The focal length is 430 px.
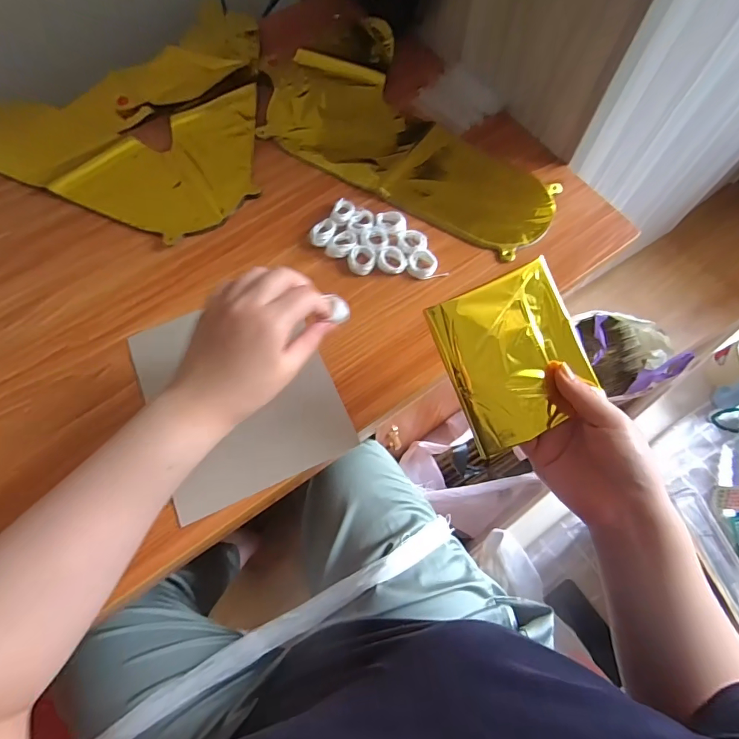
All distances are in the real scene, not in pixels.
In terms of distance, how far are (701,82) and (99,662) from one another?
1.02m

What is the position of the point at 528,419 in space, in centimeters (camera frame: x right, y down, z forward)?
(12.6, 3.9, 33.9)

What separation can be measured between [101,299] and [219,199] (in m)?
0.16

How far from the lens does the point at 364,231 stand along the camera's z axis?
45.2cm

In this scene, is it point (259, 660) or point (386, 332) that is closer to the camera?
point (386, 332)

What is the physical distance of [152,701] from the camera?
1.561ft

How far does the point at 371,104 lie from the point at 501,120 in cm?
16.0

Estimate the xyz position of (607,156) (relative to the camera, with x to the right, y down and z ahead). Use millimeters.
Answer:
(308, -276, 556)

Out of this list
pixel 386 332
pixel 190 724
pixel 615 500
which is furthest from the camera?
pixel 190 724

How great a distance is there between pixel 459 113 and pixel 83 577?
1.901ft

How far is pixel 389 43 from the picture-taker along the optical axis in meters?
0.55

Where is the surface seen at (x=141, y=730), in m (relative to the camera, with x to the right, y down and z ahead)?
(-0.247, 0.391, 0.465)

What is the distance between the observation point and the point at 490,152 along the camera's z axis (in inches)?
19.60

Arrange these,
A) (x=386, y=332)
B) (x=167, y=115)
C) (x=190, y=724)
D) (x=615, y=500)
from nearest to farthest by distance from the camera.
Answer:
(x=615, y=500) → (x=386, y=332) → (x=190, y=724) → (x=167, y=115)

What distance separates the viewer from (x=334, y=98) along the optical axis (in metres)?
0.53

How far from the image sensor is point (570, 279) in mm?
441

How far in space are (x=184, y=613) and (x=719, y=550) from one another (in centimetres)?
77.7

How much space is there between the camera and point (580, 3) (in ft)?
1.29

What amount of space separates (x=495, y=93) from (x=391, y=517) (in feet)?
1.75

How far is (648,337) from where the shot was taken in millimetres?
1023

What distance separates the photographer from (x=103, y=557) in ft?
0.92

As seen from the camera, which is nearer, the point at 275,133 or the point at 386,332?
the point at 386,332
